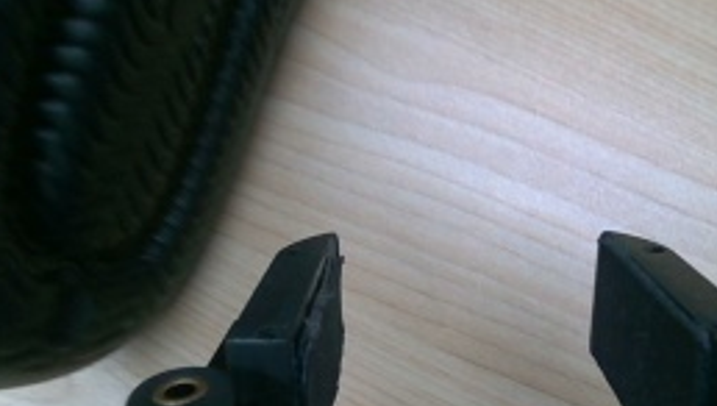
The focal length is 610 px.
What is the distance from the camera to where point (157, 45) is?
0.458 ft

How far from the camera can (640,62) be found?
0.602 feet

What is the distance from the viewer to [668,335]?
74mm

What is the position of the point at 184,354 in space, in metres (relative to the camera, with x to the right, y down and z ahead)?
(-0.047, 0.042, 0.169)

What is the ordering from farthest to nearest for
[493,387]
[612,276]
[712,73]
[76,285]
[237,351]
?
[712,73]
[493,387]
[76,285]
[612,276]
[237,351]

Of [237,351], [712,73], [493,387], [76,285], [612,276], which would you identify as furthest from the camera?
[712,73]

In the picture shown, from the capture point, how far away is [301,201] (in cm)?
17.9

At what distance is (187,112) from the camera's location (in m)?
0.15

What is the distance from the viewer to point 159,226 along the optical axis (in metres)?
0.15

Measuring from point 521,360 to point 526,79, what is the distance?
0.09m

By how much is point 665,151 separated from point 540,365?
0.07m

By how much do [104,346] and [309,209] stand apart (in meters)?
0.06

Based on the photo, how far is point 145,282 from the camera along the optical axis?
151mm

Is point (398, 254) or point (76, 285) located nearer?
point (76, 285)

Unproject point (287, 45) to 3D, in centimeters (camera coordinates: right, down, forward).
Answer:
(-2.2, -4.9, 19.5)

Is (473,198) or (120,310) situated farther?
(473,198)

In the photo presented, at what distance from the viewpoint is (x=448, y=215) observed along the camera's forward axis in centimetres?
17.4

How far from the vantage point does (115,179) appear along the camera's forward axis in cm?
13.7

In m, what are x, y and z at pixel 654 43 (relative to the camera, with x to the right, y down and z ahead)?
(0.094, -0.051, 0.185)

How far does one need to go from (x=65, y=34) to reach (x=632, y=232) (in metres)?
0.15

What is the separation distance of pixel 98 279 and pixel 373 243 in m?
0.07

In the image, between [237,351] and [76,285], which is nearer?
[237,351]

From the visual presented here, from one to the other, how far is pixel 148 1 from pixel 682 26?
0.16 metres
